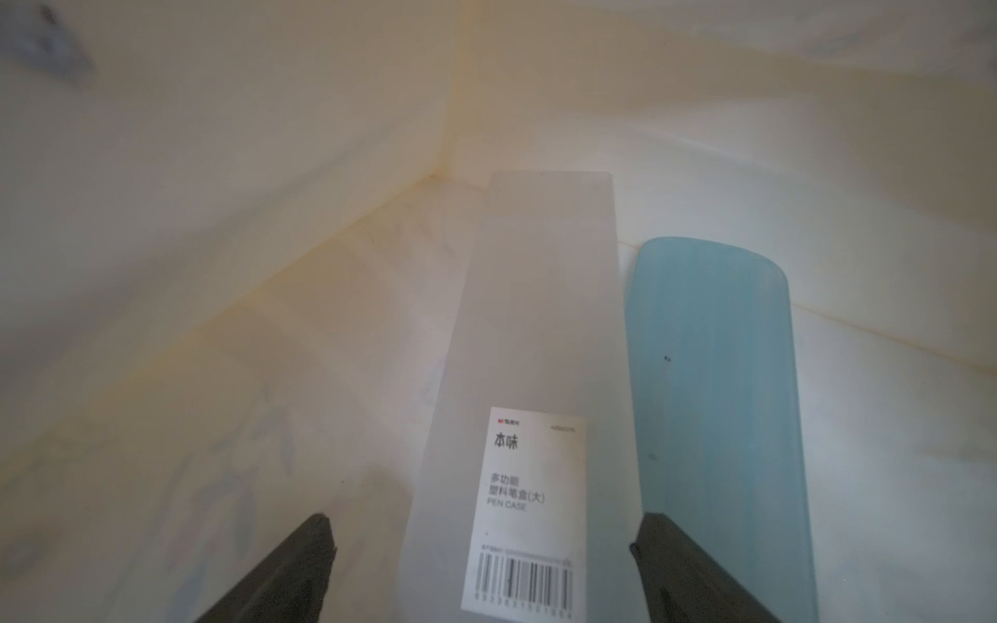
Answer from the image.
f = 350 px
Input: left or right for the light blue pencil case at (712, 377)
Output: right
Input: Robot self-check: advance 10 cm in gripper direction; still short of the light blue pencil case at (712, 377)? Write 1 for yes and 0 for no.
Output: 0
